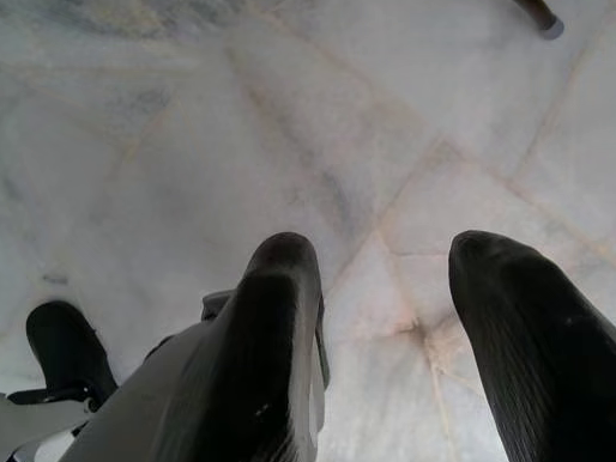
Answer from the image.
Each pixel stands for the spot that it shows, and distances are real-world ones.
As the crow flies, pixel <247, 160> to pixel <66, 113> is 9.7 inches.
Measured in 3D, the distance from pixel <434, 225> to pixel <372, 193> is 3.7 inches.
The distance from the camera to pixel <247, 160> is 24.9 inches.
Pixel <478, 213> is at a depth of 24.6 inches.
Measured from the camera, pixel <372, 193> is 24.7 inches away.
